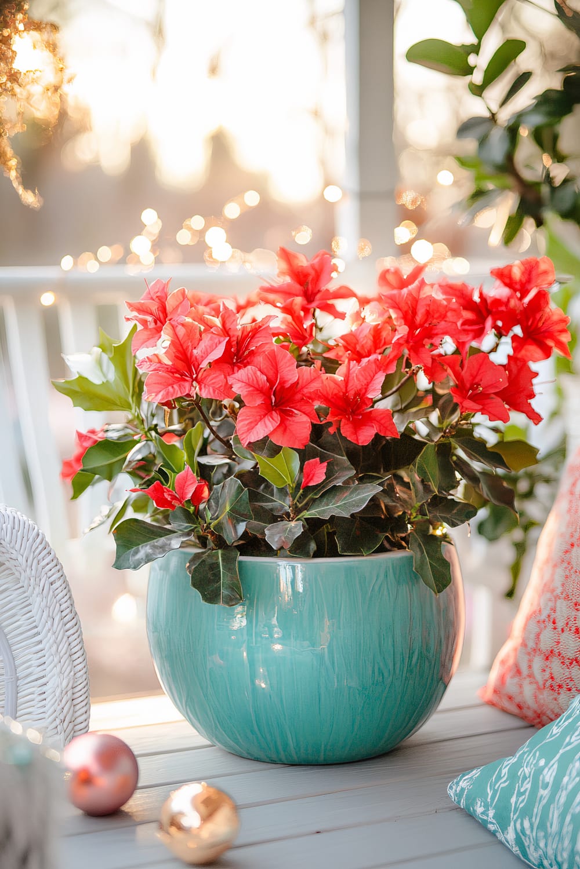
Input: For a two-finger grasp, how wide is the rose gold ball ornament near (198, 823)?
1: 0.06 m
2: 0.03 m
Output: 1
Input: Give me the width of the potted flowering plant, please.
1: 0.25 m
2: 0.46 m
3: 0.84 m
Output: 2
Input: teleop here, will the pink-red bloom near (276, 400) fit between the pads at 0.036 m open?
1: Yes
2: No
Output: 2
